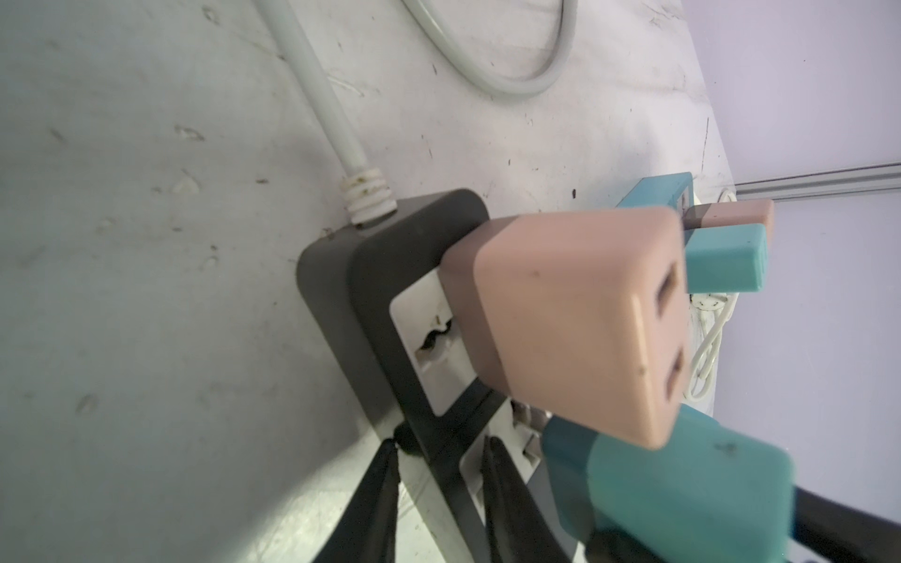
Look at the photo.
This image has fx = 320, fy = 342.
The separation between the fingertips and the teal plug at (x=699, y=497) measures 6.1 cm.
